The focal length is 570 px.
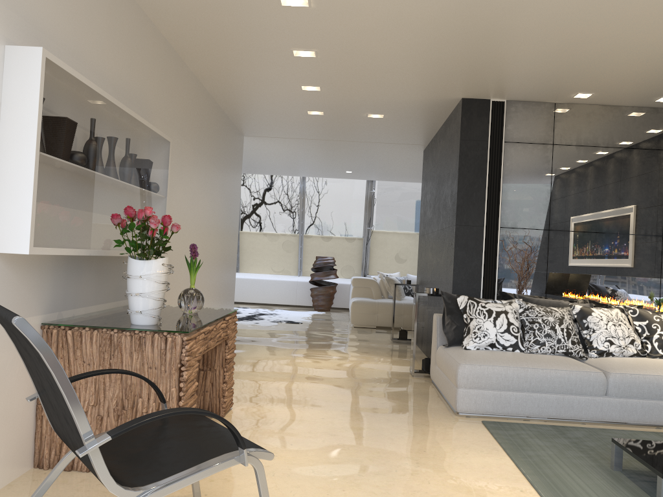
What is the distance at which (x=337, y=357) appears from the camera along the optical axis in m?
6.88

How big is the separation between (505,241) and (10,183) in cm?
461

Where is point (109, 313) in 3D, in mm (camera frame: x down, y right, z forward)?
(406, -1384, 3584)

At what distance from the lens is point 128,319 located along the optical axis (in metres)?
3.34

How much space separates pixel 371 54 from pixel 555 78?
67.4 inches

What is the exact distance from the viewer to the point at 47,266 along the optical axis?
119 inches

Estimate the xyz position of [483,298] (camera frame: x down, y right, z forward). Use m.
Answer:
(0.51, 1.55, 5.86)

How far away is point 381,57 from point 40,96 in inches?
119

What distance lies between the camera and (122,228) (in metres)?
3.21

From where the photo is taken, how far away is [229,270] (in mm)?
7867

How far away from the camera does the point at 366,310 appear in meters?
10.0

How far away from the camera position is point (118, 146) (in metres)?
3.45

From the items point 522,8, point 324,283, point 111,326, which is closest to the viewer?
point 111,326

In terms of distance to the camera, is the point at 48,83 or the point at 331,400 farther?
the point at 331,400

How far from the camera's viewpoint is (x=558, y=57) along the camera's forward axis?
464 cm

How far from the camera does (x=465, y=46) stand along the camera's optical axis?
14.9 feet

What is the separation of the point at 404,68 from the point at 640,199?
281 centimetres

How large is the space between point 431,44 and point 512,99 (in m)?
1.70

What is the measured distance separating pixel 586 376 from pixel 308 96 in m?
3.85

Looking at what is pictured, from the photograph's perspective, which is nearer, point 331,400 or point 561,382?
point 561,382

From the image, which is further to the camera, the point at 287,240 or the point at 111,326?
the point at 287,240

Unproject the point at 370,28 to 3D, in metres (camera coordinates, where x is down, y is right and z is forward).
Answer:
(-1.64, 0.29, 4.27)

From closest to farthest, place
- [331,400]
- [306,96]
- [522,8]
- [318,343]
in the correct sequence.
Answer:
[522,8], [331,400], [306,96], [318,343]
